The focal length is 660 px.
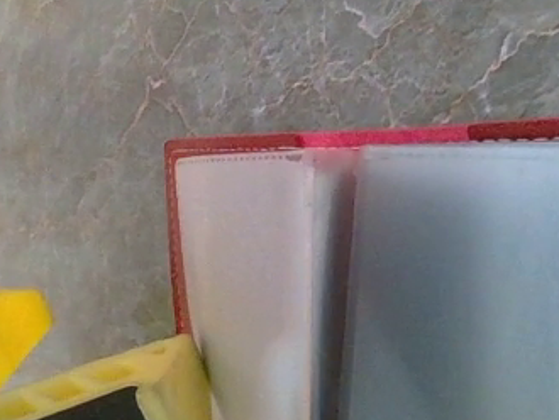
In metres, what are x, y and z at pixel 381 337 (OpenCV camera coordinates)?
(0.017, 0.021, 0.105)

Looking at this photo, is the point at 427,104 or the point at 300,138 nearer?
the point at 427,104

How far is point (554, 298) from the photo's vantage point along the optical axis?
0.079m

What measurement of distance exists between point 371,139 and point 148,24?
0.383ft

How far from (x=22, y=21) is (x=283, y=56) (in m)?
0.246

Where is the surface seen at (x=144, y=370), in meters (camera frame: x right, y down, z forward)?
(-0.029, 0.034, 0.142)

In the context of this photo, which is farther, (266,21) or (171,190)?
(171,190)

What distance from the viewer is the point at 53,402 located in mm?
130

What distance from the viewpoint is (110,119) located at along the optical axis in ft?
0.789

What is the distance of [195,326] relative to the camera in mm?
167

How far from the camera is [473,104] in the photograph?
0.346 feet

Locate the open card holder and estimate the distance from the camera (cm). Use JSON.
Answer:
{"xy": [520, 354], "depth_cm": 8.3}

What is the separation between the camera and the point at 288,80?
149 mm

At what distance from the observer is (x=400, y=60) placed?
0.393ft

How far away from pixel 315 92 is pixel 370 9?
21 millimetres

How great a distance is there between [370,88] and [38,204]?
235 millimetres

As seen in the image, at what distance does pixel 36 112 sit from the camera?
0.324 meters

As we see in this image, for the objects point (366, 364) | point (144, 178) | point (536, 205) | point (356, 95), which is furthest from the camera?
point (144, 178)
